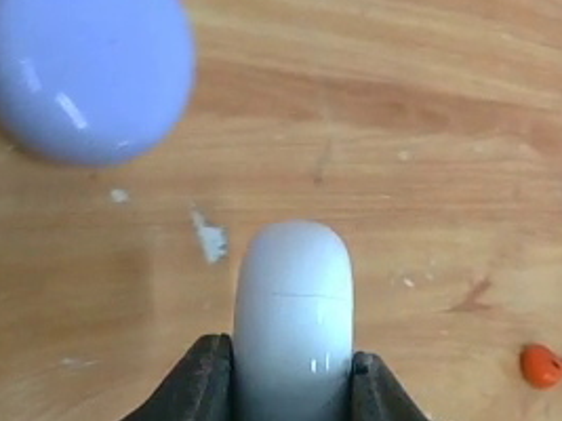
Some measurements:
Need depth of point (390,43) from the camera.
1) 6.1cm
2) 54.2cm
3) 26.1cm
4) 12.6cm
3

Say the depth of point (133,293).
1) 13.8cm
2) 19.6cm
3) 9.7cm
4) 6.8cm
2

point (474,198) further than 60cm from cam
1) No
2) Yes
1

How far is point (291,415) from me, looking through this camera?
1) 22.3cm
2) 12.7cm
2

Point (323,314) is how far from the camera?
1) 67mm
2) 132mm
2

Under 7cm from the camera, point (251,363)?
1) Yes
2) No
2

